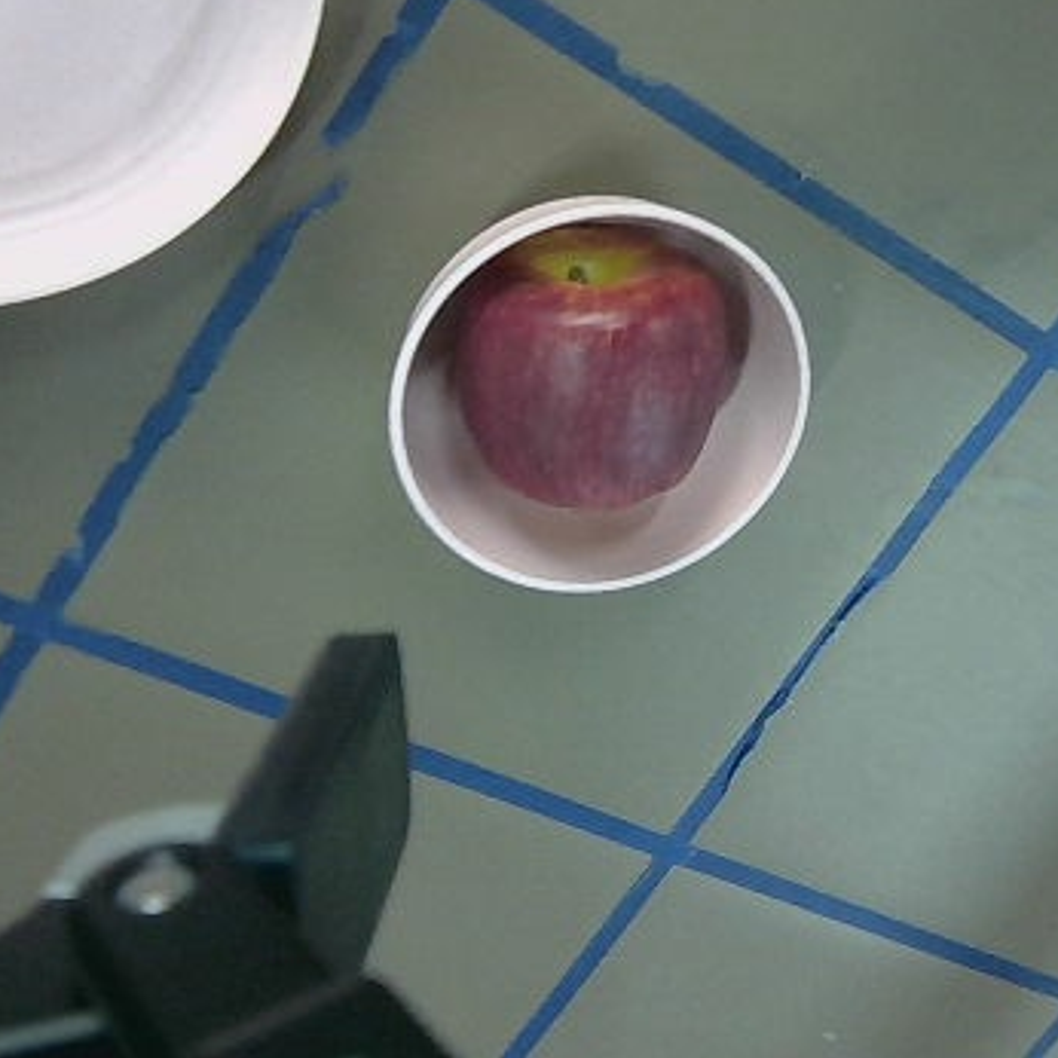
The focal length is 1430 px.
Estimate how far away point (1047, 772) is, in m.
0.58
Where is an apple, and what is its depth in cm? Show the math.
Pixel: (594, 328)
Opposite edges: (454, 366), (735, 366)
Apparent size = 735 - 454 = 281 px
True size ≈ 7.8 cm
Distance from the camera = focal length * true size / apparent size = 1430 * 7.8 / 281 = 39.7 cm
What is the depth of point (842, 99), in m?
0.44
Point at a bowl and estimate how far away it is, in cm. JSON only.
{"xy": [548, 548], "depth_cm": 42.6}
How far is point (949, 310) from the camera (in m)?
0.48
